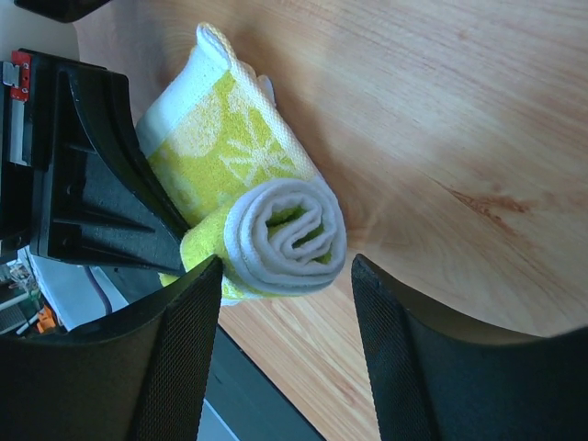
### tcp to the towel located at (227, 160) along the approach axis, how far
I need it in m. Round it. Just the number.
0.05

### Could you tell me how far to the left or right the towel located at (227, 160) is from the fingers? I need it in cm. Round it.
left by 3

